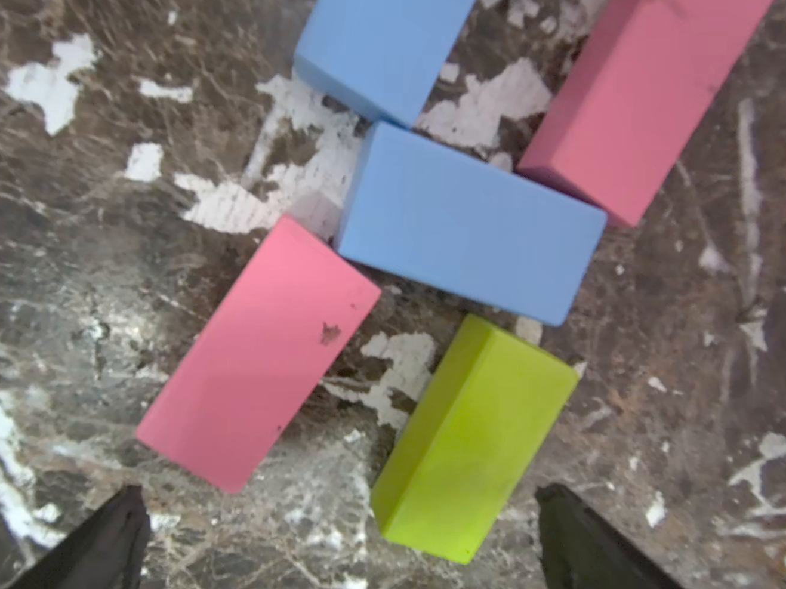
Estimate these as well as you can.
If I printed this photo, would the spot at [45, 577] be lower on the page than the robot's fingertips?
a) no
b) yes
b
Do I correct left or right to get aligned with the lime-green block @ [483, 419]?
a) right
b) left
a
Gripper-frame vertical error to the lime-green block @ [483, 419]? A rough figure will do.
up: 1 cm
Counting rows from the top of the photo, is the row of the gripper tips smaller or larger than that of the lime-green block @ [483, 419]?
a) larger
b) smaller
a
